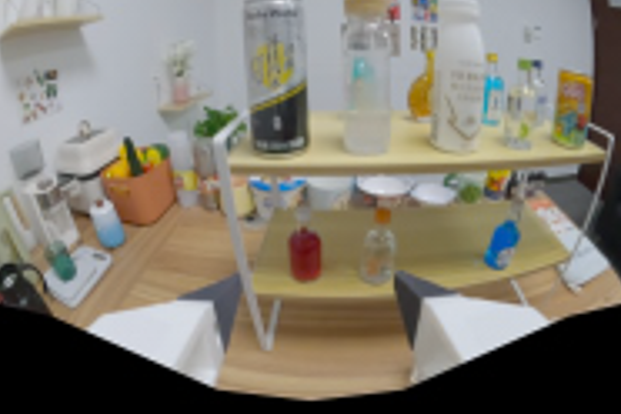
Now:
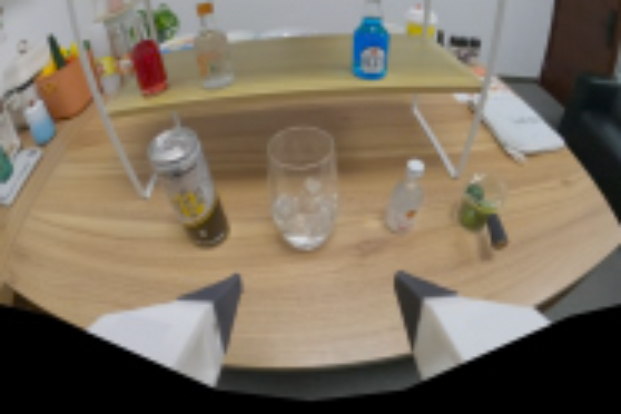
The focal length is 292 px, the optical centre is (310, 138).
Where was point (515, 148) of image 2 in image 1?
[574, 282]
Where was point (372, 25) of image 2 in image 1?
[508, 226]
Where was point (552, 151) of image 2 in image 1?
[599, 276]
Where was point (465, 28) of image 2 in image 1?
hidden
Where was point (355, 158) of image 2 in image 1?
hidden
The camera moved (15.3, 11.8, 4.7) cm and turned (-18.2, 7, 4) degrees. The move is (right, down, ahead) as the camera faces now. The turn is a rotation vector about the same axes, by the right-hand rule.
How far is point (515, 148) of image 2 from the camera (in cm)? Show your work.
Match in image 1: (574, 282)
Lens distortion: too large to triangulate
Estimated depth ≈ 42.7 cm
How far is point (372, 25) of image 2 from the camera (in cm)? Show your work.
Match in image 1: (508, 226)
Lens distortion: too large to triangulate
Estimated depth ≈ 28.7 cm
